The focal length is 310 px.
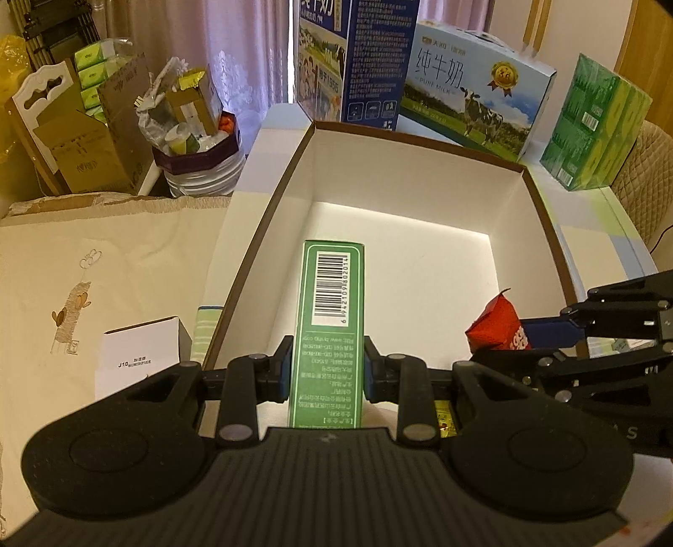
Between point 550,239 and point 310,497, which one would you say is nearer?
point 310,497

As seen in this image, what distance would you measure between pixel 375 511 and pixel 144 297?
0.700 meters

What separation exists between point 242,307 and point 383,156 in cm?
22.7

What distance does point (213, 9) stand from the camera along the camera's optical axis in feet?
3.115

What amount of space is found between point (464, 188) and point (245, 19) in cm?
129.9

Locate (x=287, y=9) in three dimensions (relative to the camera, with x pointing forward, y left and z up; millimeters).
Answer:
(968, 168, 1058)

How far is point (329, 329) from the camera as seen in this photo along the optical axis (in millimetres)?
131

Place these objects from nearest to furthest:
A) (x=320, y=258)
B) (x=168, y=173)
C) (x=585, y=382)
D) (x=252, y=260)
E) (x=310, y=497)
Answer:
(x=310, y=497) → (x=585, y=382) → (x=320, y=258) → (x=252, y=260) → (x=168, y=173)

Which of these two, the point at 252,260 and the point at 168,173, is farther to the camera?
the point at 168,173

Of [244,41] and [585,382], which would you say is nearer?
[585,382]

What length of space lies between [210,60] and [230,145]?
65.4 cm

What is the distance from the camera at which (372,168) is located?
341 mm

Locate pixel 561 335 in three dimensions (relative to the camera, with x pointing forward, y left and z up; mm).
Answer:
(138, -131, -39)

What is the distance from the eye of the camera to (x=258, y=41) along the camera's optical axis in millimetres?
1107

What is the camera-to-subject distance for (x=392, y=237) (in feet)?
1.208

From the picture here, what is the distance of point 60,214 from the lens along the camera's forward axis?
0.761 meters

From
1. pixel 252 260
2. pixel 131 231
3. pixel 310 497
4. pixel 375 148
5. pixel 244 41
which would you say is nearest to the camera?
pixel 310 497

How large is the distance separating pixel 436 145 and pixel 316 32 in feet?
0.887

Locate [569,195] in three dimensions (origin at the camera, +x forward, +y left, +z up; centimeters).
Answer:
(46.5, -46.7, 13.8)

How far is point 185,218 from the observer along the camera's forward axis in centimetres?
74.6

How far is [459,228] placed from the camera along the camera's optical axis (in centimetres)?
38.3

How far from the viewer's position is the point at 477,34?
0.407 m

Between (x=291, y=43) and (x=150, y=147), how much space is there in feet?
2.400
